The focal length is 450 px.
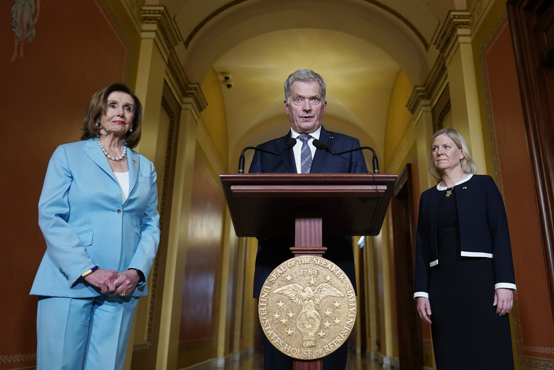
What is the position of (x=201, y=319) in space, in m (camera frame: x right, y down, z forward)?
(-1.18, 2.10, 7.01)

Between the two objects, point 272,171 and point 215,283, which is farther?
point 215,283

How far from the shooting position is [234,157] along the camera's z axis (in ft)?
31.5

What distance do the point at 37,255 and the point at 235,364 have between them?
248 inches

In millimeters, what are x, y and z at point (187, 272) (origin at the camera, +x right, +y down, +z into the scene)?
(-1196, 1171, 5991)

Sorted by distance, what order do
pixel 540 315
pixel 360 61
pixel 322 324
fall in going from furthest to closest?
pixel 360 61
pixel 540 315
pixel 322 324

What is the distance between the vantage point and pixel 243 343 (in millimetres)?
10836

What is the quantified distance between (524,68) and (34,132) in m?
3.36

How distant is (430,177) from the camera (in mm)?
5329

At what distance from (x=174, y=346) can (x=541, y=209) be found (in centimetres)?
417

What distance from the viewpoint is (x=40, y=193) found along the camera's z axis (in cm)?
267

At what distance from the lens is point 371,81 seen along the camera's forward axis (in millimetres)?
8399

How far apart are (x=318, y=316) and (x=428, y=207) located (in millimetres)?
1382

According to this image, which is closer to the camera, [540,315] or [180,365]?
[540,315]

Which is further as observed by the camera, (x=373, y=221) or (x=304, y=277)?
(x=373, y=221)

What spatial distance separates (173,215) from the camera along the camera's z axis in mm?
5433

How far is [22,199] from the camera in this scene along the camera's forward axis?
2.49 meters

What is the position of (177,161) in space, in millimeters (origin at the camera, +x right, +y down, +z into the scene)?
(-1267, -301, 5702)

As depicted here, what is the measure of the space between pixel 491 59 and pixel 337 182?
334cm

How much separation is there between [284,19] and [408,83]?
99.6 inches

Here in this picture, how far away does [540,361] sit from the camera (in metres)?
3.06

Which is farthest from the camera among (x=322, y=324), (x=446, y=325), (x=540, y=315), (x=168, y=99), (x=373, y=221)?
(x=168, y=99)

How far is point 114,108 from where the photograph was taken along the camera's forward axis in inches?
75.5
